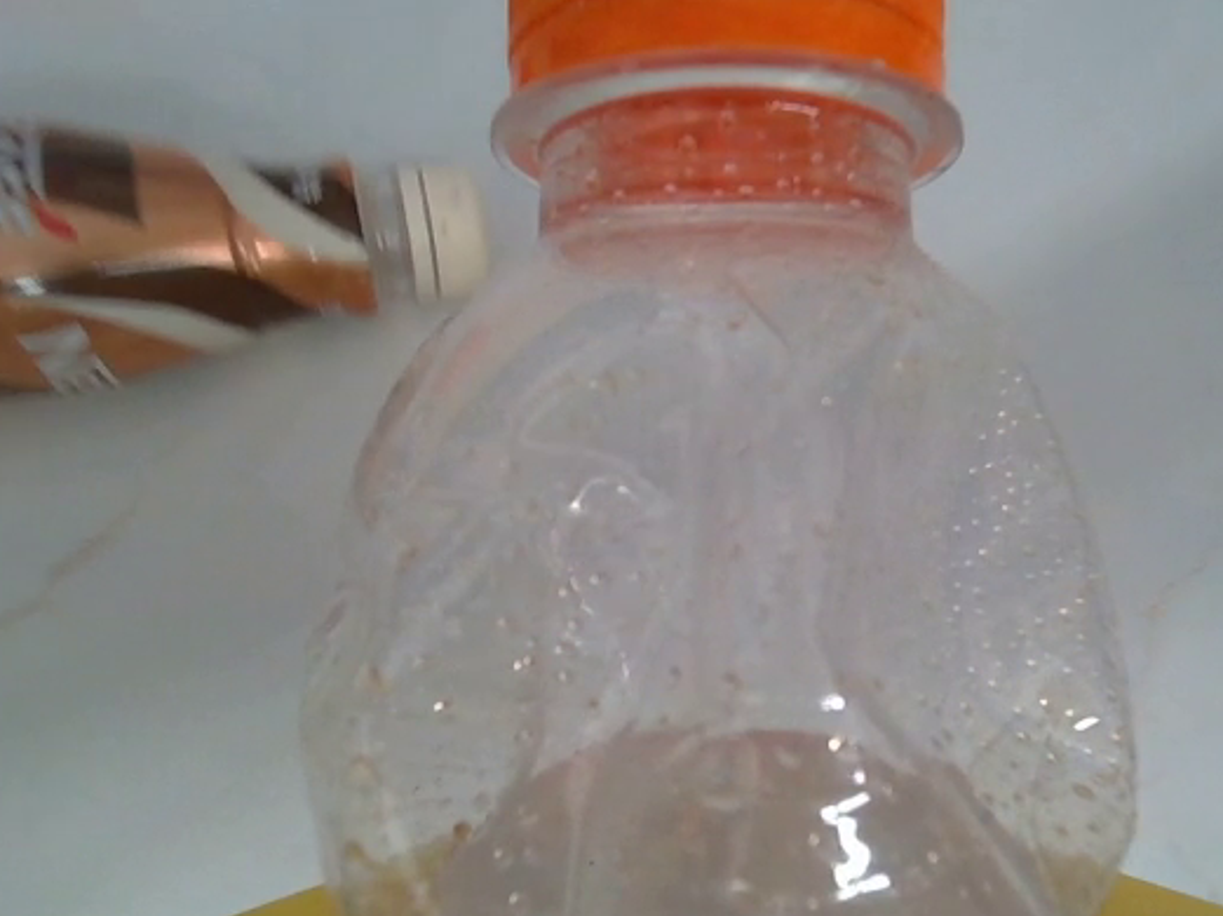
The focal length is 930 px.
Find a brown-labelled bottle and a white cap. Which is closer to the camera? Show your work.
Brown-labelled bottle: pixel (123, 259), depth: about 19.7 cm
White cap: pixel (442, 203), depth: about 22.5 cm
Compare the depths: 19.7 < 22.5
Closer: brown-labelled bottle
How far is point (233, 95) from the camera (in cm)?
25.9
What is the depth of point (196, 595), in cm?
22.9
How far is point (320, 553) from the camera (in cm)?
23.4
